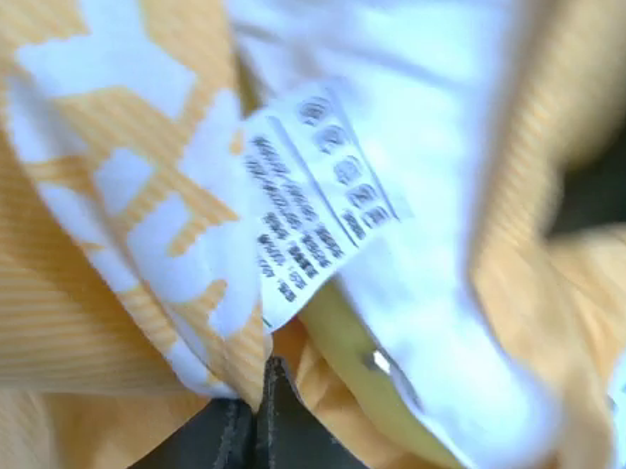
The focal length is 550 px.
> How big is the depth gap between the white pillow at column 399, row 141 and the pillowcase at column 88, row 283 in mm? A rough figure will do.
51 mm farther.
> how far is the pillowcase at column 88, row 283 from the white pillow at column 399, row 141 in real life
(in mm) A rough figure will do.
Approximately 100 mm.
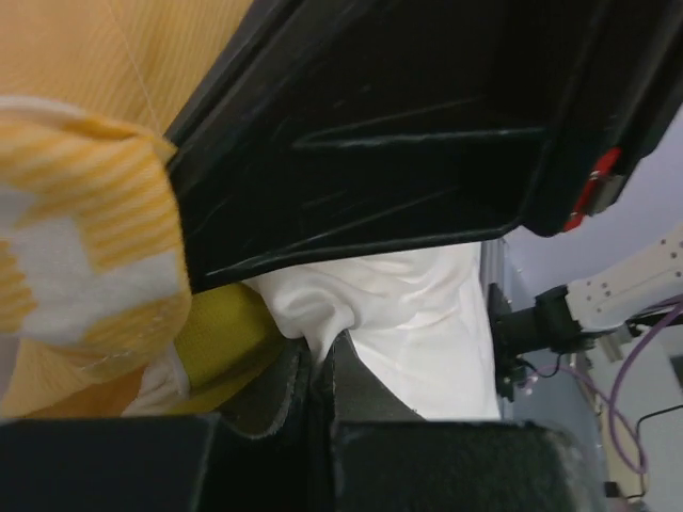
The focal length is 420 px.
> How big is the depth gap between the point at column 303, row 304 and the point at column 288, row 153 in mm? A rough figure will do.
61 mm farther.
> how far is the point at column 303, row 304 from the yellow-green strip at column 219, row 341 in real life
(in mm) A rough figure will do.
Approximately 27 mm.
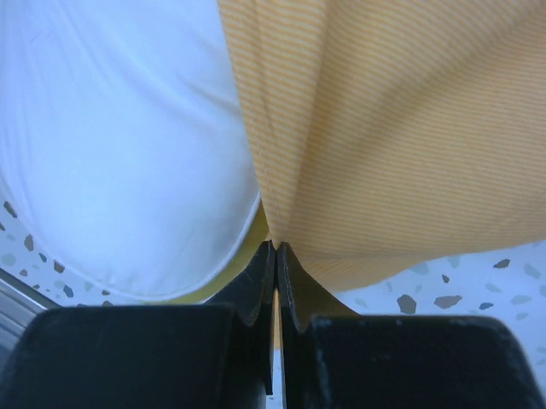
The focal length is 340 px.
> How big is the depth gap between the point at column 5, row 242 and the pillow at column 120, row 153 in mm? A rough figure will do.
109 mm farther.
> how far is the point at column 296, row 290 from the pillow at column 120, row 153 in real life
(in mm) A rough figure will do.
Approximately 225 mm.
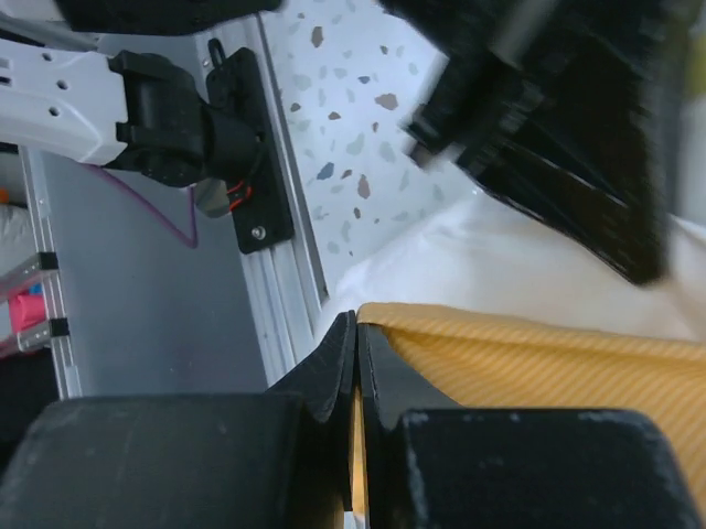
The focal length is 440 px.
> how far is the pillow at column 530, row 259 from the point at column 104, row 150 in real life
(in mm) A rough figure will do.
Approximately 281 mm.
